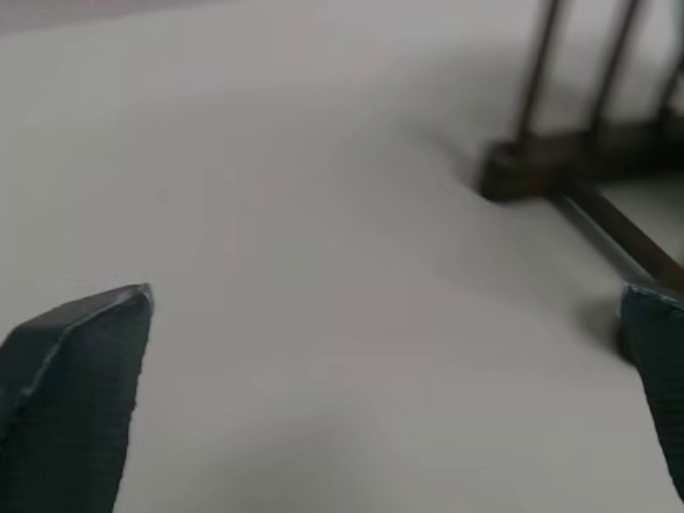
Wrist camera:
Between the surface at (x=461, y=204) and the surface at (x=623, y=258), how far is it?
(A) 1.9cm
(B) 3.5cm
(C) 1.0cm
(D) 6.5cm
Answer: D
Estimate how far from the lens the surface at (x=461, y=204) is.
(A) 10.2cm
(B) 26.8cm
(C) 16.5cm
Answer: B
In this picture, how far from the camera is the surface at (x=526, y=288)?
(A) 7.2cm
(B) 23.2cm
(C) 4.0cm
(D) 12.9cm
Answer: B
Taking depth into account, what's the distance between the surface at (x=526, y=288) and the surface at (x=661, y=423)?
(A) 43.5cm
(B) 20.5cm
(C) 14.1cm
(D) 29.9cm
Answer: C
